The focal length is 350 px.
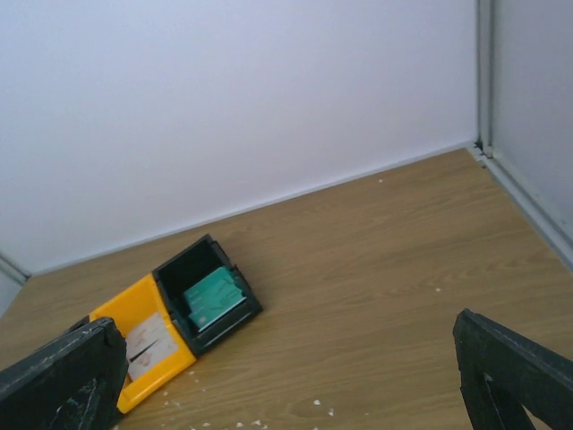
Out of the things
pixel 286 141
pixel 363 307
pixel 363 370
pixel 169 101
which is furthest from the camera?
pixel 286 141

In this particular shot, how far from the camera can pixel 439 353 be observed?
0.43 meters

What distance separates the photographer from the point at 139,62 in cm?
60.3

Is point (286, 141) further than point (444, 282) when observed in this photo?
Yes

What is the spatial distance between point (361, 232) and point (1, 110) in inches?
27.80

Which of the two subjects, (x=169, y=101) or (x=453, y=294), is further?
(x=169, y=101)

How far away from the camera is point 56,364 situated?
6.8 centimetres

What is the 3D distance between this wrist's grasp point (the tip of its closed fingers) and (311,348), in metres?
0.42

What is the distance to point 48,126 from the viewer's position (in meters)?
0.67

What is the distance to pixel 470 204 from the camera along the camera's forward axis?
1.899 feet

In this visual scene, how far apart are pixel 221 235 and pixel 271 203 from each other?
128mm

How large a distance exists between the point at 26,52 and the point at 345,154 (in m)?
0.60

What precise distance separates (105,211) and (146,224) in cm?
9.5

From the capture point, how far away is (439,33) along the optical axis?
586 mm

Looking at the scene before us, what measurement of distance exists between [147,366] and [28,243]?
56.9 cm

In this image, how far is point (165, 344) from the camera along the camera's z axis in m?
0.56

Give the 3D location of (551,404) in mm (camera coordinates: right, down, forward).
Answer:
(46, 33, 61)

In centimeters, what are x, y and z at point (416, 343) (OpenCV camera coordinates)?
(16.4, 16.2, 44.4)

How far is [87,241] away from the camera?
0.87 m

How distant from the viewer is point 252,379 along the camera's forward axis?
0.48 m

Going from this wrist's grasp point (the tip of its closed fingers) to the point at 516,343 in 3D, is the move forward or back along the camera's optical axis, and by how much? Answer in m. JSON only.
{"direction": "back", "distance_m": 0.022}

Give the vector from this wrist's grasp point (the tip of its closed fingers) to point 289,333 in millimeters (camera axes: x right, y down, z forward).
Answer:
(2, 141, 423)

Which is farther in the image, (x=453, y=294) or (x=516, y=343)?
(x=453, y=294)

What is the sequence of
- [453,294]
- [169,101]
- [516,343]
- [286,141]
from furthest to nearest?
[286,141]
[169,101]
[453,294]
[516,343]

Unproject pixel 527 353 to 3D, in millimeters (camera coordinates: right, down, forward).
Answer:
(48, 27, 69)

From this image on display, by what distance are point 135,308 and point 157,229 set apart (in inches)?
10.56

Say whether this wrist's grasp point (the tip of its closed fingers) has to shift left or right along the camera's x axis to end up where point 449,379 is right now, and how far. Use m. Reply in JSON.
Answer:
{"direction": "right", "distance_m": 0.187}
